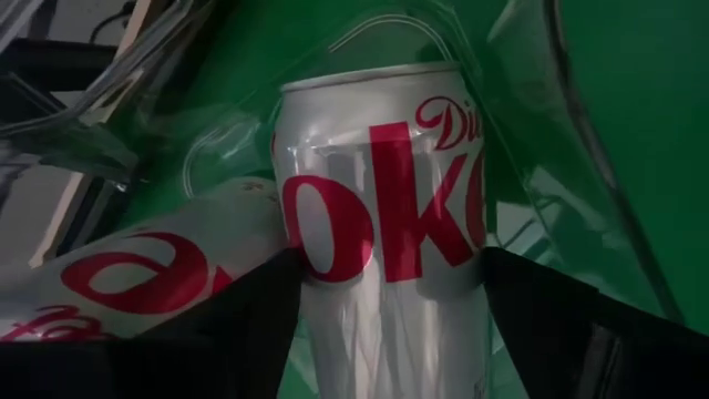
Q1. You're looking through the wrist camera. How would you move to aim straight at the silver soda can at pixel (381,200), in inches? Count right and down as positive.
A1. (-0.2, -1.0)

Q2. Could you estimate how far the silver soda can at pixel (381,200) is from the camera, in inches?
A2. 3.5

